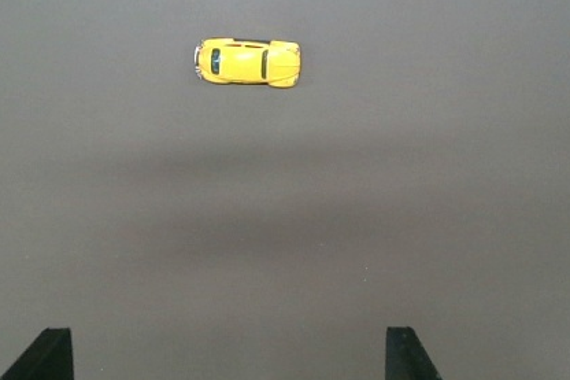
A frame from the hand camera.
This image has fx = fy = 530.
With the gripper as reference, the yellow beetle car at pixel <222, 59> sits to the left.
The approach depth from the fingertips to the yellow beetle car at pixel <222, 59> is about 383 mm.
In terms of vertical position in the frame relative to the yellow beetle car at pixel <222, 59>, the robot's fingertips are further down.
